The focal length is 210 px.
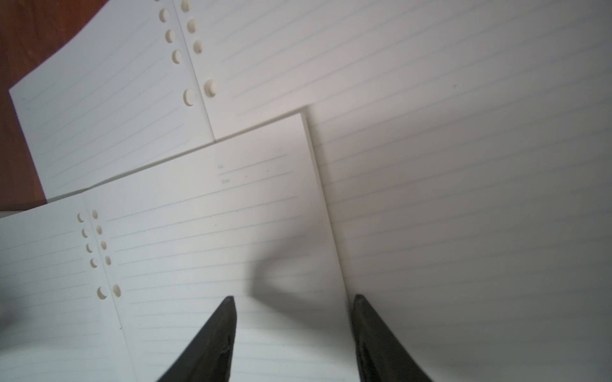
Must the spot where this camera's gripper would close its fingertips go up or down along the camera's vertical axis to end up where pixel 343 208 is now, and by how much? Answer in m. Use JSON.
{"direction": "up", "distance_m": 0.043}

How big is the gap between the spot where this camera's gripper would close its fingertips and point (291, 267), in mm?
18

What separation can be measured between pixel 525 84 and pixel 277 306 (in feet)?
0.415

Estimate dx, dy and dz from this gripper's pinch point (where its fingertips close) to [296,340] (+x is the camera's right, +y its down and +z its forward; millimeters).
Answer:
(-2, 17, 9)

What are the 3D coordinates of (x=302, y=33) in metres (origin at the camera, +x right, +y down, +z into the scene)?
(0.001, -0.060, 0.089)

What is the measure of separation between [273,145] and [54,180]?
158mm

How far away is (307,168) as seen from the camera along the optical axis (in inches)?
3.63

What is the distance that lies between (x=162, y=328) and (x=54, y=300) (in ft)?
0.337

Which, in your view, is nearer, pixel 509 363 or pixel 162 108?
pixel 509 363

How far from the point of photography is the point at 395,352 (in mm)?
64

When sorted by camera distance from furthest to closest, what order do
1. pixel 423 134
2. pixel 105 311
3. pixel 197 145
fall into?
1. pixel 105 311
2. pixel 197 145
3. pixel 423 134

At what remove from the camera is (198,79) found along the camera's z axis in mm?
104

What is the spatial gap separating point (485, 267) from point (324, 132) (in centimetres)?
8.0

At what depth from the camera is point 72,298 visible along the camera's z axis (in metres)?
0.151

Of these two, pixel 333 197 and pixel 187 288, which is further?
pixel 187 288

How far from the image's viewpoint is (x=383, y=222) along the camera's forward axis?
90 mm

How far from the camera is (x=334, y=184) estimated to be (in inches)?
3.66

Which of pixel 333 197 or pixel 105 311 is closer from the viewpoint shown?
pixel 333 197

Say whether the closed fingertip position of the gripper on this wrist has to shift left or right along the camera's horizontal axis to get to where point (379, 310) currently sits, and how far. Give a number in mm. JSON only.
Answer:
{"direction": "right", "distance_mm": 35}

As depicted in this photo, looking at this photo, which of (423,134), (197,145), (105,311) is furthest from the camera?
(105,311)

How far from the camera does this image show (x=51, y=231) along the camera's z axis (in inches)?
5.83

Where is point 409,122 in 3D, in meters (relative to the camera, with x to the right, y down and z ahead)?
(0.042, -0.024, 0.083)

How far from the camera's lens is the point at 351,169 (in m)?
0.090

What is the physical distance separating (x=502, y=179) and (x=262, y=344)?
0.125 meters

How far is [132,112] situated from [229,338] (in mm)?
118

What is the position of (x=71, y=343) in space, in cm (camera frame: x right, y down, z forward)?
(-16.9, 10.6, 15.8)

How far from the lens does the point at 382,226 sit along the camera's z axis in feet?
0.296
